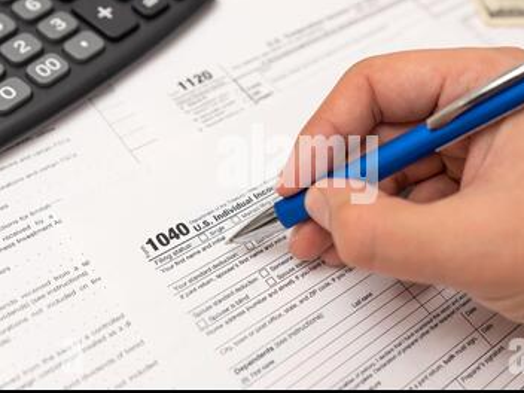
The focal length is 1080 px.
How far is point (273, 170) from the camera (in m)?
0.362
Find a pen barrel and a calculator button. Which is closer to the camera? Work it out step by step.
Pen barrel: at (442, 134), depth ≈ 31.3 cm
Calculator button: at (107, 17), depth ≈ 38.5 cm
Depths: 31.3 < 38.5
Answer: pen barrel
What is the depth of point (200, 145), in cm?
36.8
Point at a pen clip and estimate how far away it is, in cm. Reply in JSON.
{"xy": [505, 82], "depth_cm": 30.9}
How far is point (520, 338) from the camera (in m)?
0.327
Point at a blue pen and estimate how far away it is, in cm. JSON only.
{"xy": [456, 121], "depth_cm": 31.1}
